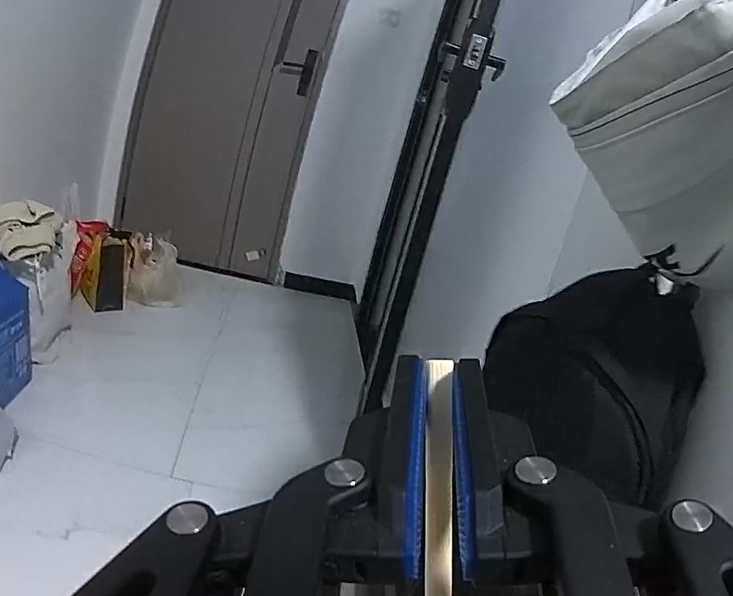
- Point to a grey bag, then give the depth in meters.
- (722,119), 0.21 m
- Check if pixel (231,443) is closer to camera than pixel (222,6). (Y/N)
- Y.
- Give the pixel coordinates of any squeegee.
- Squeegee not visible.
